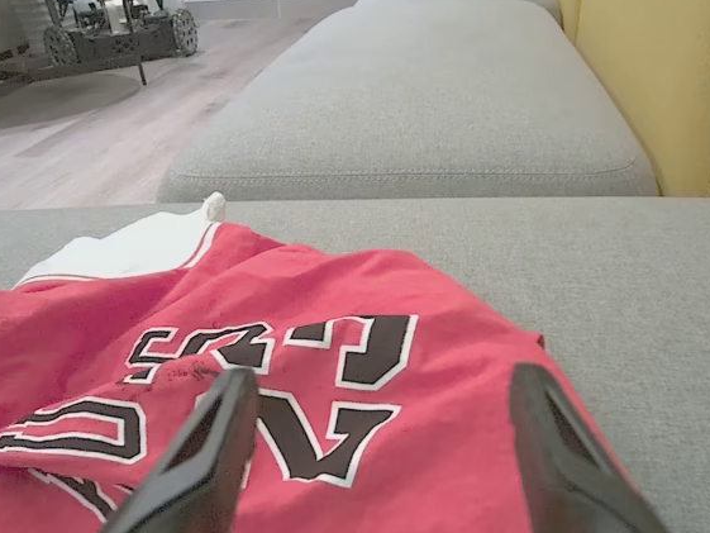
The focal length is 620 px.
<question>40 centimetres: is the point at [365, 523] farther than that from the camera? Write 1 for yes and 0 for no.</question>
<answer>0</answer>
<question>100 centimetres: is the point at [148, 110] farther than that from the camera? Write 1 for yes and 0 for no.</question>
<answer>1</answer>
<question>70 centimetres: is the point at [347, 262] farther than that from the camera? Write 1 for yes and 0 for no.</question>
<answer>0</answer>
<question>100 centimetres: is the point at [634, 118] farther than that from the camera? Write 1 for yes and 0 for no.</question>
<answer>0</answer>
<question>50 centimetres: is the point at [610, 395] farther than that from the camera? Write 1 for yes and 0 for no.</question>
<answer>0</answer>
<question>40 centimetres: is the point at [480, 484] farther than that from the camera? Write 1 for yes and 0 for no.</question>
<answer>0</answer>
